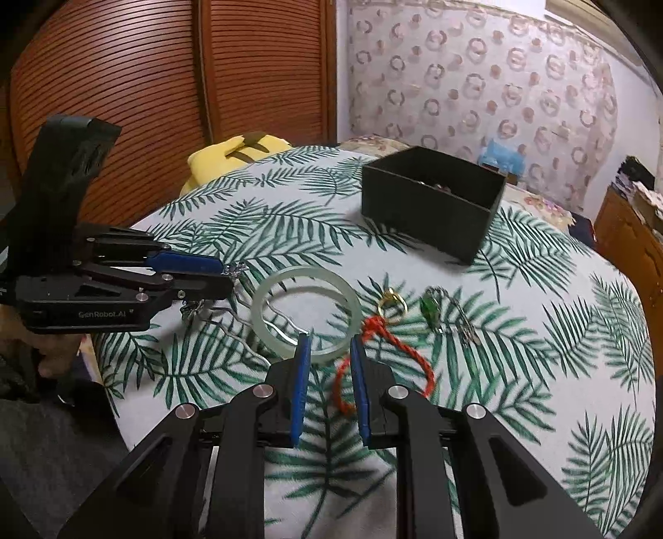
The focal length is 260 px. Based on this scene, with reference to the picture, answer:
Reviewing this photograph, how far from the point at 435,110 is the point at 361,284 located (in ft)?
6.916

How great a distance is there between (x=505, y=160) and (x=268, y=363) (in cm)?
210.1

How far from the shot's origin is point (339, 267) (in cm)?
20.8

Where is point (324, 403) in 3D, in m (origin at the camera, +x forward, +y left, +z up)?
(0.129, 0.003, -0.068)

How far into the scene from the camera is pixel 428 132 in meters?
1.744

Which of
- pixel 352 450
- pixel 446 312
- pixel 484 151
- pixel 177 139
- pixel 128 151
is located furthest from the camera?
pixel 484 151

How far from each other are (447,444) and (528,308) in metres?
0.167

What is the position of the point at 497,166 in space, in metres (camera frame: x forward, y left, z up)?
(1.466, -1.239, 0.838)

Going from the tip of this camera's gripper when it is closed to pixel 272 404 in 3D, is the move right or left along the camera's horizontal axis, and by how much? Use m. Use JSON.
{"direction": "left", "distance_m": 0.020}

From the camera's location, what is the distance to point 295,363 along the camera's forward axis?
98 millimetres

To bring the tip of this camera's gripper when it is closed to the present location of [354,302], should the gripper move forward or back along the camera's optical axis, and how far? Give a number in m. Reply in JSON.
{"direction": "forward", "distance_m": 0.046}

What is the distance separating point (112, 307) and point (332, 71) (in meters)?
1.524

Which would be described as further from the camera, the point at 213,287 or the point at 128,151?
the point at 128,151

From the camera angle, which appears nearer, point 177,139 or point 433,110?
point 177,139

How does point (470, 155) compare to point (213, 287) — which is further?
point (470, 155)

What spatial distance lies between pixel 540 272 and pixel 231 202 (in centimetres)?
37.2

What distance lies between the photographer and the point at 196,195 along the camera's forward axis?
333 millimetres

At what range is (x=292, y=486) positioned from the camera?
0.312 ft

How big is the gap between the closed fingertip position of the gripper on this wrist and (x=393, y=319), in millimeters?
58

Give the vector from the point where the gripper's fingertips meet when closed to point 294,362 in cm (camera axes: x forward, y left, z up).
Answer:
(-3.1, 1.6, 0.3)

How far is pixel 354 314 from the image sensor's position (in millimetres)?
170

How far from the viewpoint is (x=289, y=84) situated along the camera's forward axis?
920mm

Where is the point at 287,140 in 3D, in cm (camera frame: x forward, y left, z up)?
(109.2, 20.6, 67.2)

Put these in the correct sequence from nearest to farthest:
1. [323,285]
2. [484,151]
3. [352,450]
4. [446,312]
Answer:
[352,450], [446,312], [323,285], [484,151]

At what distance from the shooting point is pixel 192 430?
56mm

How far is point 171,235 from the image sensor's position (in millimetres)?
257

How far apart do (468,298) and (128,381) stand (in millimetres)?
261
